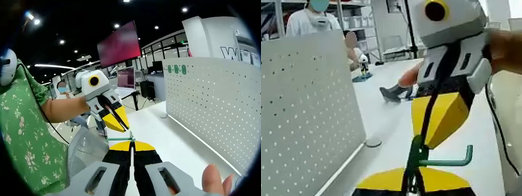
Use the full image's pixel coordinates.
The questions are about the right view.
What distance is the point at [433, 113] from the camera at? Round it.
Depth: 15 cm.
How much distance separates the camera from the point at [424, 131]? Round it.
16 cm, roughly.
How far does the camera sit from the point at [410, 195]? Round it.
Maybe 41 cm.
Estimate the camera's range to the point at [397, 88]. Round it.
It's roughly 103 cm from the lens.
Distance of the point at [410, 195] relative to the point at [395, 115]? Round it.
Best guess: 45 cm.
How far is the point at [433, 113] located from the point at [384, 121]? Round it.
~66 cm
